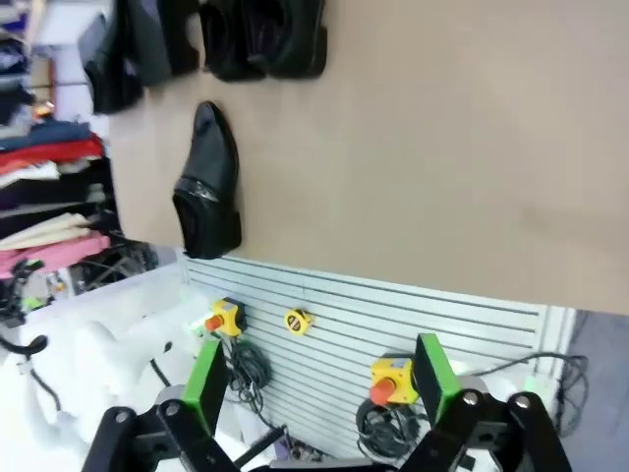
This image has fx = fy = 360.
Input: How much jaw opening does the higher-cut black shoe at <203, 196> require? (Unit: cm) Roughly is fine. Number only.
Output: 10
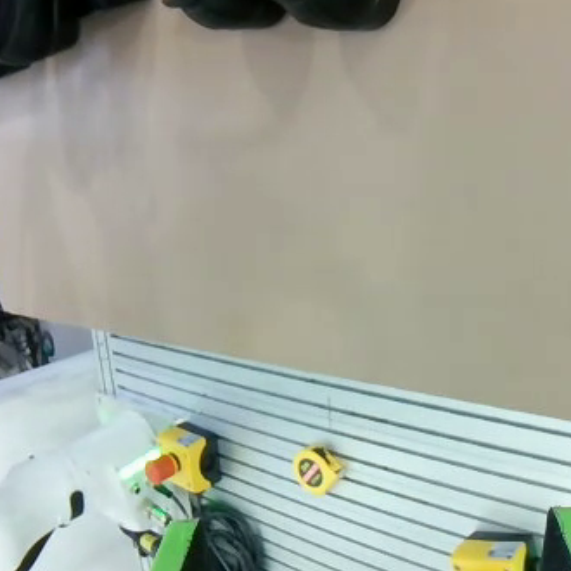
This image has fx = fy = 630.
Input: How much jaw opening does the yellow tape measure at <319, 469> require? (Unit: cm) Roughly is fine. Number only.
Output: 6
